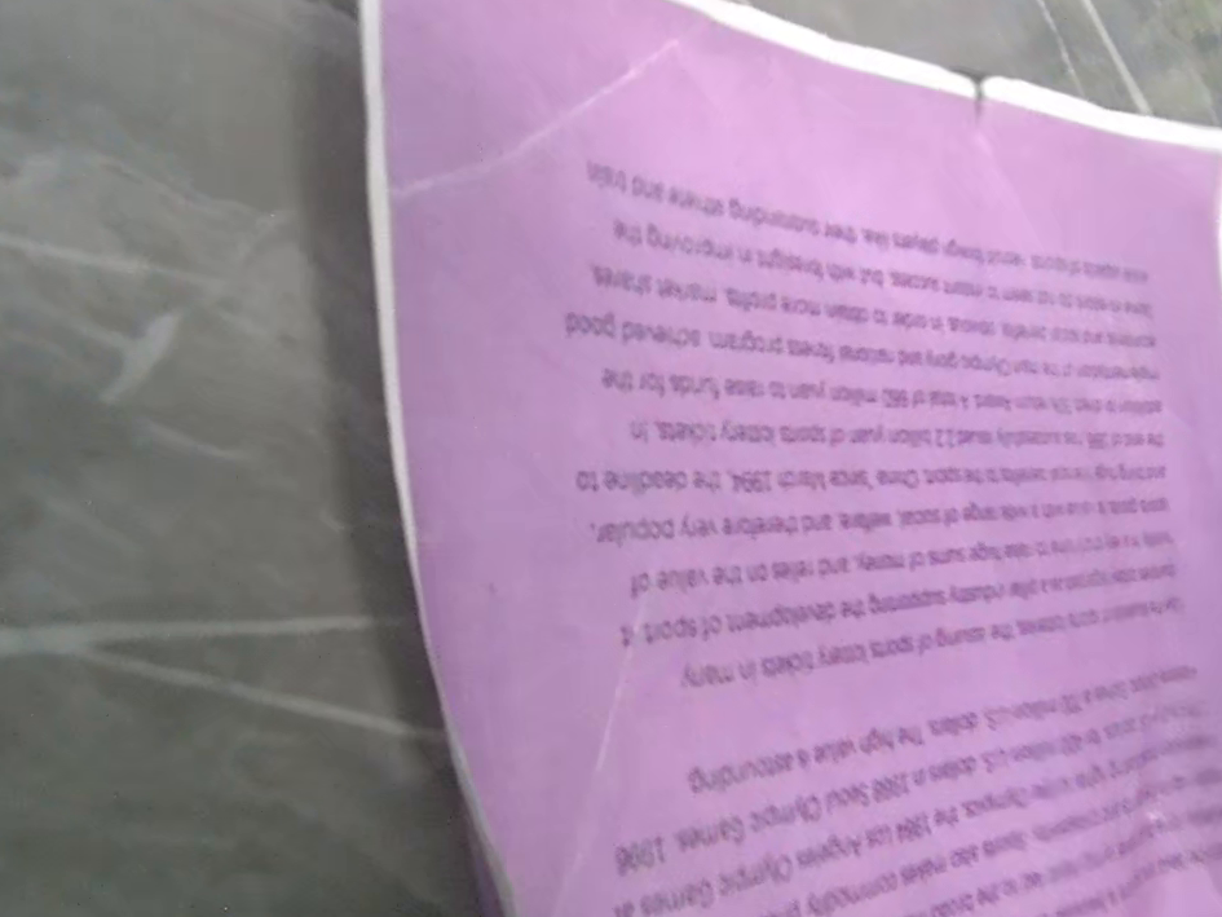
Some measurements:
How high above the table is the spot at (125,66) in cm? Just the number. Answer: 0.0
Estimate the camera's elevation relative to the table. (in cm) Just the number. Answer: 9.5
